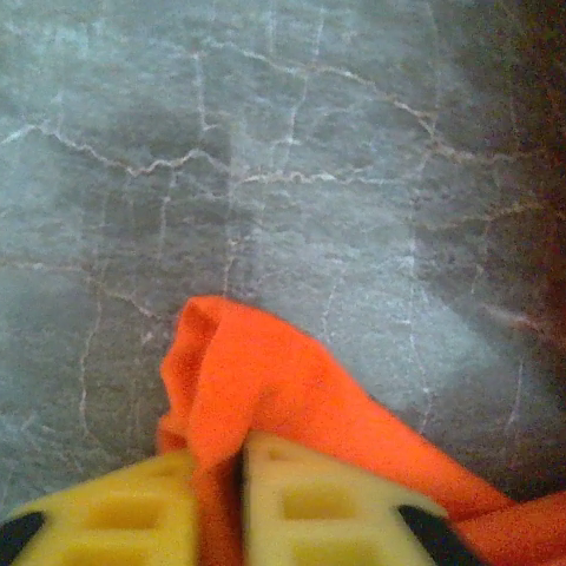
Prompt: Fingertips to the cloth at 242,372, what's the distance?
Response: It measures 2.3 cm.

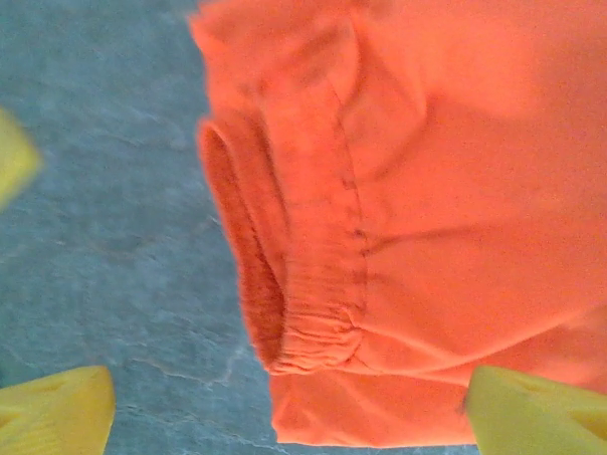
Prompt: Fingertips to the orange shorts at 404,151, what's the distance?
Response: It measures 14.8 cm.

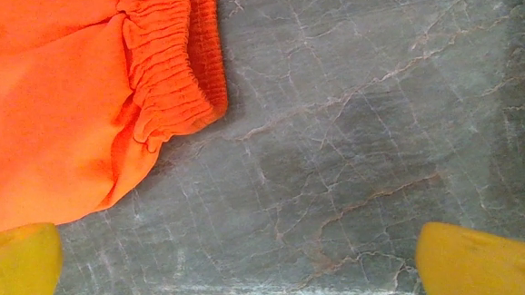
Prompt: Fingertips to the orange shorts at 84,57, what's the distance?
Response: It measures 14.0 cm.

